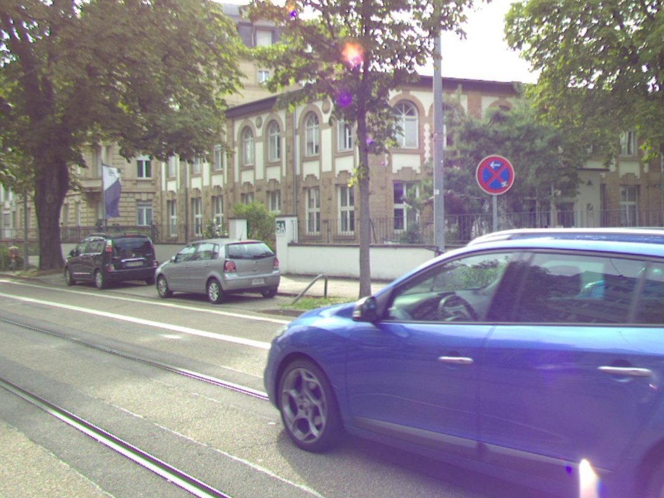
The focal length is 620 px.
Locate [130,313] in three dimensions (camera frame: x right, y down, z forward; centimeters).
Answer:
(-397, 124, 1315)

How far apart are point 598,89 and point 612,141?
5.76 feet

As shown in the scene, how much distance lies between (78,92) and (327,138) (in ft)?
33.1

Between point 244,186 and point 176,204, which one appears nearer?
point 244,186

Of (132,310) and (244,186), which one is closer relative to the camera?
(132,310)

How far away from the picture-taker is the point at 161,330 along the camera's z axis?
34.0 feet

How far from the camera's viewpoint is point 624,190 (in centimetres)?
2973

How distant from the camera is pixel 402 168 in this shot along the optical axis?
26.7 m

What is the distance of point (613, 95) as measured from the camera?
21.1 meters

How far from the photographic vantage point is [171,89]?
2286 cm

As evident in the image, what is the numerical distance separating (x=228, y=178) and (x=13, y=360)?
27.5 metres

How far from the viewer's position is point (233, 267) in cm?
1440

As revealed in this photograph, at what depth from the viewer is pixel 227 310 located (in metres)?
14.0

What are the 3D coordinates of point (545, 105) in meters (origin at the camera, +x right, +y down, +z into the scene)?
(8.13, -5.34, 22.62)

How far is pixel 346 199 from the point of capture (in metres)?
27.9

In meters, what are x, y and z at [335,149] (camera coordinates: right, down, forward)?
(0.23, -4.41, 28.31)

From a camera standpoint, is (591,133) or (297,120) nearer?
(591,133)

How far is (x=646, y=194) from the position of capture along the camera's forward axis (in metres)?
29.2

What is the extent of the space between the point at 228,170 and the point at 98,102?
45.1ft

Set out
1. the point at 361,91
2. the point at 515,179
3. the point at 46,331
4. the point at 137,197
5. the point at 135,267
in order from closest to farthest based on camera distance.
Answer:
the point at 515,179, the point at 46,331, the point at 361,91, the point at 135,267, the point at 137,197

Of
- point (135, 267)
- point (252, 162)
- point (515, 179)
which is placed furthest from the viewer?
point (252, 162)

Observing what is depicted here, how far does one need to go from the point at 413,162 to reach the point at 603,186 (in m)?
10.00

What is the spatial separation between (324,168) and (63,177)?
34.9 ft
